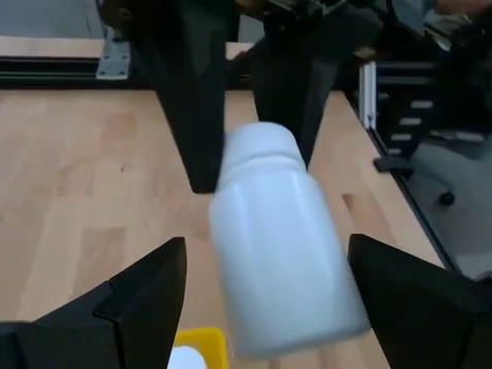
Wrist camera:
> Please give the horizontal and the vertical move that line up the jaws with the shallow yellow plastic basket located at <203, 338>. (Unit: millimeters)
35 mm left, 149 mm down
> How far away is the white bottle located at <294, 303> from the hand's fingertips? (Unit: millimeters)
About 30 mm
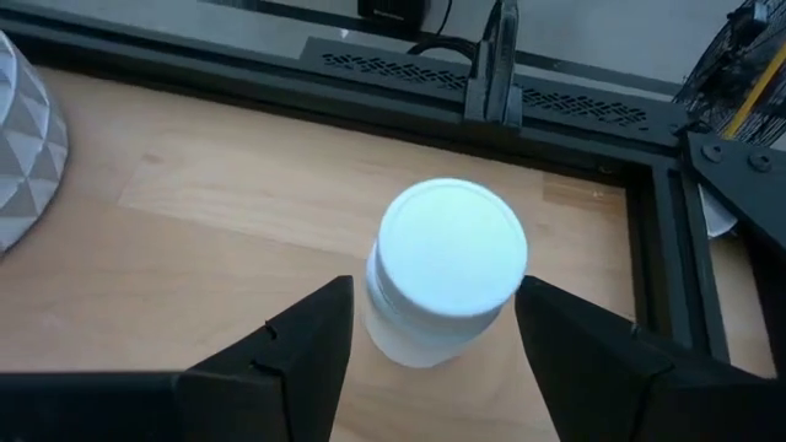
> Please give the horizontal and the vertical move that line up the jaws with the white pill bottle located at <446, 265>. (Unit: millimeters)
2 mm right, 14 mm up
